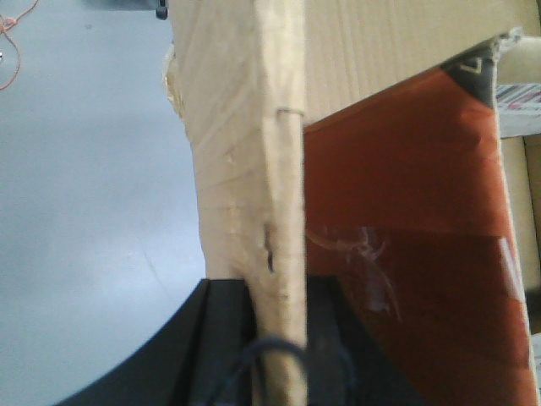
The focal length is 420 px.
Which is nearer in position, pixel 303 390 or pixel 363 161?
pixel 303 390

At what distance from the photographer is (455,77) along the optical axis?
115mm

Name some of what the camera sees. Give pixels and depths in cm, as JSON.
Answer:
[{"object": "orange-brown panel", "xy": [406, 238], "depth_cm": 16.0}, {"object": "brown cardboard box", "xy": [237, 127], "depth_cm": 10.6}]

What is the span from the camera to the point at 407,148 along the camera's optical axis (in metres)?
0.142

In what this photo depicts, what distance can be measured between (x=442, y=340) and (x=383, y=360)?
0.091 meters

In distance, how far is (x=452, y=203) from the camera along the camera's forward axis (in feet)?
0.418

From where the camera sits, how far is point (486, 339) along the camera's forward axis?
131 millimetres

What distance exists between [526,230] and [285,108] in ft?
0.890

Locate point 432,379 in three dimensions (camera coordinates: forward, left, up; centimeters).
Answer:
(16.5, -6.7, -7.6)

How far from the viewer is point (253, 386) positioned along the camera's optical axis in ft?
0.290

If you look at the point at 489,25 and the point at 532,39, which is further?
the point at 489,25

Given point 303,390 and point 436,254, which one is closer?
point 303,390

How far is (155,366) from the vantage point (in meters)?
0.072

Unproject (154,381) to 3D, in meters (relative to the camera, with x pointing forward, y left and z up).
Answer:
(0.068, 0.017, -0.032)

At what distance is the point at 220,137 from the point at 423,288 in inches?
3.76

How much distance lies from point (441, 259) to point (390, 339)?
7.5 centimetres

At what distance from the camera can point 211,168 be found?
15.1cm

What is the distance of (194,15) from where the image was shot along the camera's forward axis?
0.469 feet
